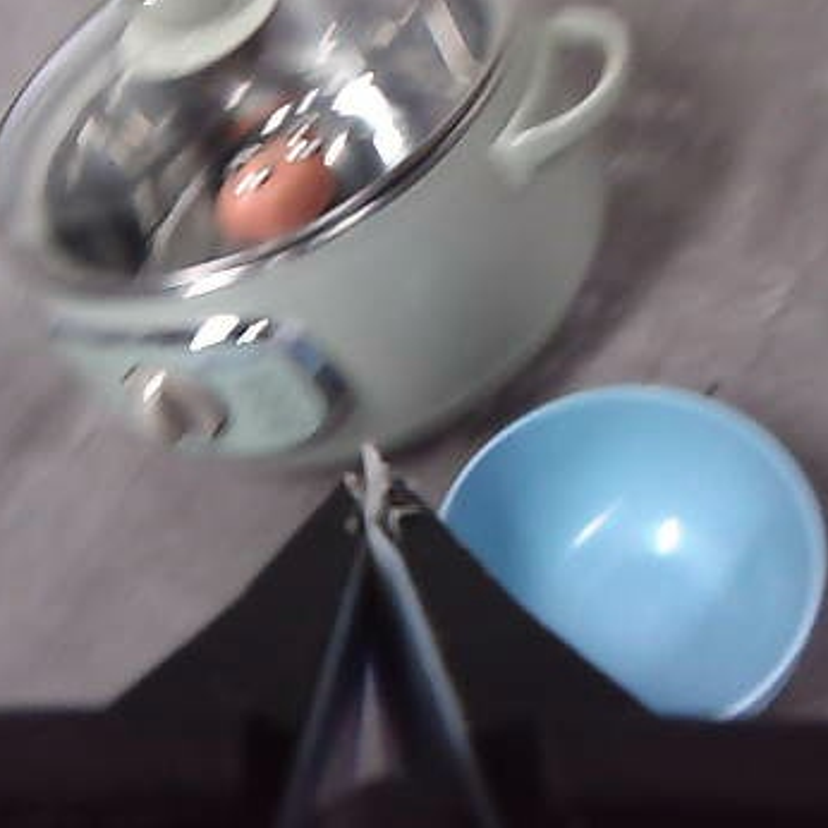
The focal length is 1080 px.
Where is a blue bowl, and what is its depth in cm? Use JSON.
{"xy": [644, 515], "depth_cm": 38.1}
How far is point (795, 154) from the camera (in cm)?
47.9
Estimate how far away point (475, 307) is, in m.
0.396
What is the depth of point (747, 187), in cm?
47.7
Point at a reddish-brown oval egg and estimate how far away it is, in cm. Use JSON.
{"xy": [276, 192], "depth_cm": 46.9}
